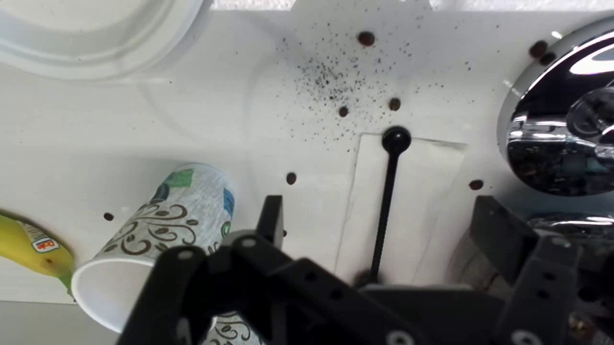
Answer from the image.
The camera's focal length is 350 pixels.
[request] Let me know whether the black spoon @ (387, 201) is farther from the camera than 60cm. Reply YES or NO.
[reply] NO.
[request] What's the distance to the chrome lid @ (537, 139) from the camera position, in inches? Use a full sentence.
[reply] Seen from the camera, the chrome lid @ (537, 139) lies at a depth of 9.6in.
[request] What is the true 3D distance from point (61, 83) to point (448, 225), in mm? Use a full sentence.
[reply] As the crow flies, point (61, 83) to point (448, 225) is 329mm.
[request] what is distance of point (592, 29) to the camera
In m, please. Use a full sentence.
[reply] Point (592, 29) appears at a camera distance of 0.209m.
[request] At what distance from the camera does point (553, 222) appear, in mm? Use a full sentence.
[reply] Point (553, 222) appears at a camera distance of 241mm.
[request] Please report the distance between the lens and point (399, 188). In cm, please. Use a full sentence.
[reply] The estimated depth of point (399, 188) from the camera is 29.0cm.
